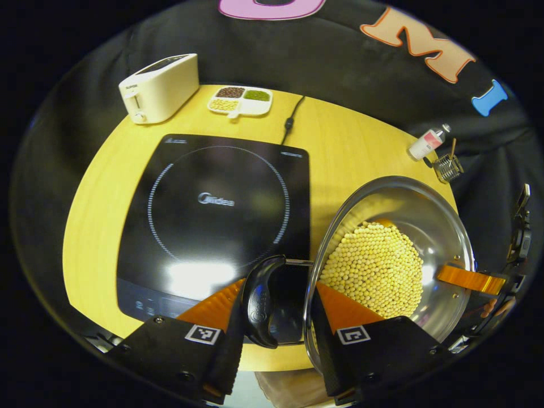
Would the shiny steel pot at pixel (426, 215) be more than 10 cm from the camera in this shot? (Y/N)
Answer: Y
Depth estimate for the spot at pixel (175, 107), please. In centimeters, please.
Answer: 32.5 cm
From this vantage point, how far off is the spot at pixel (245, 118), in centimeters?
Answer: 37.2 cm
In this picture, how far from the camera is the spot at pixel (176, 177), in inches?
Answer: 9.9 in
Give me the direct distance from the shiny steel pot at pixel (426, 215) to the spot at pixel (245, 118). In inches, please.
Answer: 16.3 in
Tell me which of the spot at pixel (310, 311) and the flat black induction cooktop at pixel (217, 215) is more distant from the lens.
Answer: the flat black induction cooktop at pixel (217, 215)
